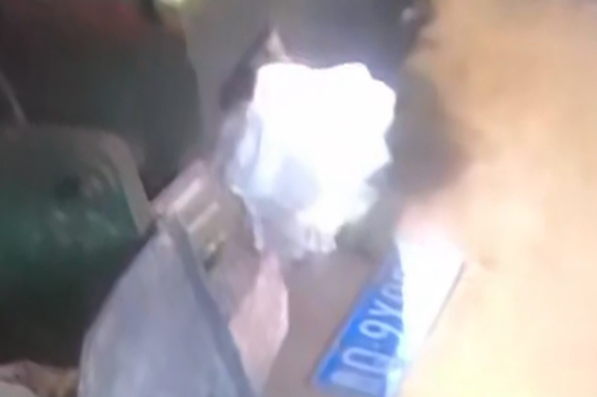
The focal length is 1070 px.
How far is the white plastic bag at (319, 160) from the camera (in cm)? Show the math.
Endpoints: (296, 63), (296, 259)
Physical span ≈ 29.2 cm
Span in pixels = 259 - 63 = 196 px
Distance = focal length · physical span / span in pixels = 1070 · 29.2 / 196 = 159.4 cm
